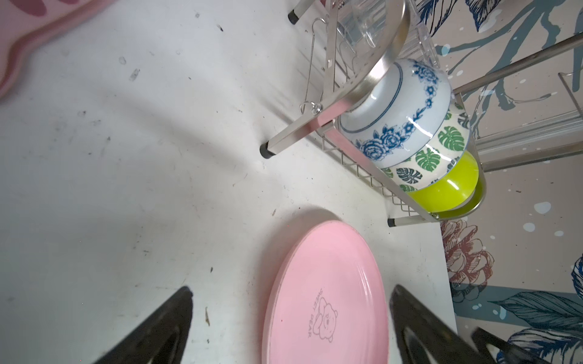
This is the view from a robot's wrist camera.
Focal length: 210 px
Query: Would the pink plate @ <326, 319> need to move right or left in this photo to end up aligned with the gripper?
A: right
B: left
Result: B
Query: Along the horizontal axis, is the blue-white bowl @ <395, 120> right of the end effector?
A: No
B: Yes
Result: B
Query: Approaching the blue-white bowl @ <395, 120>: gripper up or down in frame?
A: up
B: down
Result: A
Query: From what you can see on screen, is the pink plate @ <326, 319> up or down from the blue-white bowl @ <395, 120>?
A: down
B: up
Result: A
